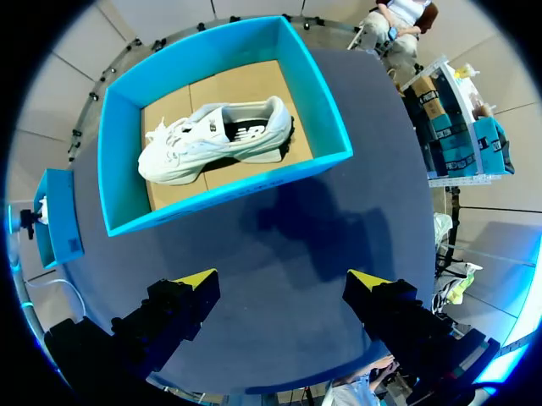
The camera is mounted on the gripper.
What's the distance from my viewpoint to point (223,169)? 31.7 cm
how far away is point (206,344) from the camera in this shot 33.2 cm
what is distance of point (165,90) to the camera 27.4 cm
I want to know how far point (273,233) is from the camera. 33.4 cm
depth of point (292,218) 33.6 cm
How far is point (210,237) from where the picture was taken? 32.4 cm
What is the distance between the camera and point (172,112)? 29.7 cm
